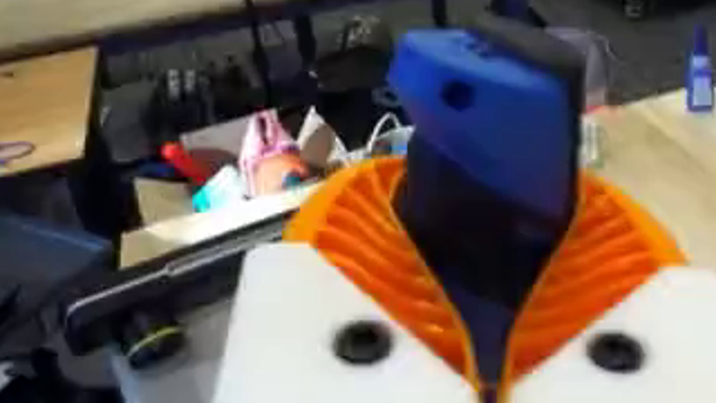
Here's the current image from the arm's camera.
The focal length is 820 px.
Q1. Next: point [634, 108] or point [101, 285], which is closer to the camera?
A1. Point [101, 285]

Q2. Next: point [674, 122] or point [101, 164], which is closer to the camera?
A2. Point [674, 122]

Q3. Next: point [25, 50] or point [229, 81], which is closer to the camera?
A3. Point [25, 50]

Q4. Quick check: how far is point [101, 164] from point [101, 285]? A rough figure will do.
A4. 1.4 m

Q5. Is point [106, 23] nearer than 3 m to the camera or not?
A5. Yes

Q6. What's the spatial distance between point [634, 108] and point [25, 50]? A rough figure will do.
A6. 1.6 m

